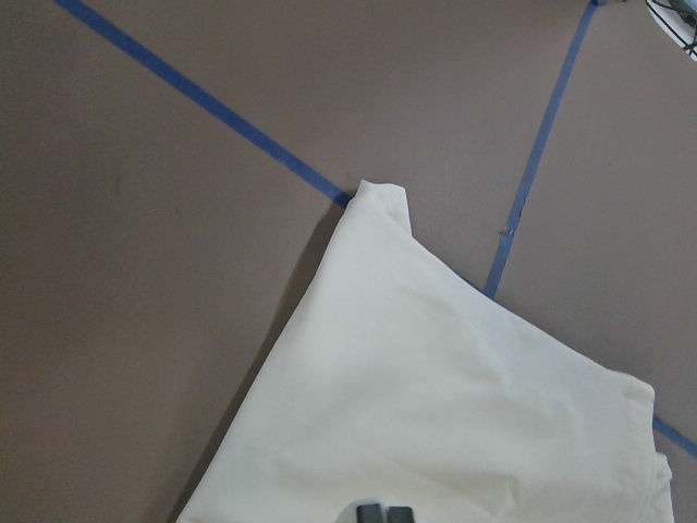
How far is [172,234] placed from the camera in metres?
0.27

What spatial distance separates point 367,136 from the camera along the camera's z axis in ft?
1.11

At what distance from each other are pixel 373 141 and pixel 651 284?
275mm

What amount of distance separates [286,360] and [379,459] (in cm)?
7.7

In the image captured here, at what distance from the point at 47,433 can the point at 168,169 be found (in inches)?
5.61

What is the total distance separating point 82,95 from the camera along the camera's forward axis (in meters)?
0.27

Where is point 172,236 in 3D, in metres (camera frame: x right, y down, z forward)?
(-0.094, -0.015, 0.270)

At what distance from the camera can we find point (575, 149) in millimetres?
429

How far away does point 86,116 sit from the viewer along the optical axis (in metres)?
0.27

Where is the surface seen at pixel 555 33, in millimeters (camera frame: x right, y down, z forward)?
(186, -208, 455)

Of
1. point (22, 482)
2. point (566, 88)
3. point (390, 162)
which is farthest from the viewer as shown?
point (566, 88)

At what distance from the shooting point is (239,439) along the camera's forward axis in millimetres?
257

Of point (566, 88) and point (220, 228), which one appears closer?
point (220, 228)

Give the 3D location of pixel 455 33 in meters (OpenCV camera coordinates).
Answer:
(0.084, -0.183, 0.400)

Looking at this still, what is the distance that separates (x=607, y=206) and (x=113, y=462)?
406 millimetres

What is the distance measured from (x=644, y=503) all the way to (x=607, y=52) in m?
0.40

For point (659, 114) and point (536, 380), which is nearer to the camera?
point (536, 380)

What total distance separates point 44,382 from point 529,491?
0.29 metres

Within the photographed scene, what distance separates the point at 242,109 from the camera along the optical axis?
305 mm

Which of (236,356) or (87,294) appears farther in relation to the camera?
(236,356)

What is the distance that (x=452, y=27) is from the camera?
1.312 feet

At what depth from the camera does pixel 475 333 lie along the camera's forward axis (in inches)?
12.90

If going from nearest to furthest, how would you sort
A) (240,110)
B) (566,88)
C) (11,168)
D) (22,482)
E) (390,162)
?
(22,482) < (11,168) < (240,110) < (390,162) < (566,88)
